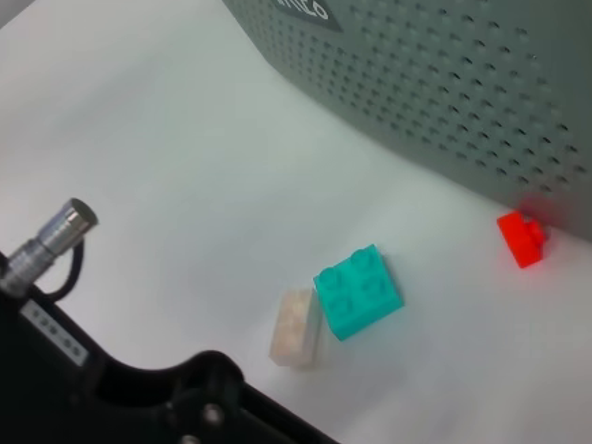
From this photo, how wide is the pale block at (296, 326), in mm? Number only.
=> 20
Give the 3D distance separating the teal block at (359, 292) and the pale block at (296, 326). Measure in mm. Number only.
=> 32
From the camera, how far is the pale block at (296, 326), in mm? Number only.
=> 354
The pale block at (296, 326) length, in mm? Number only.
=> 35
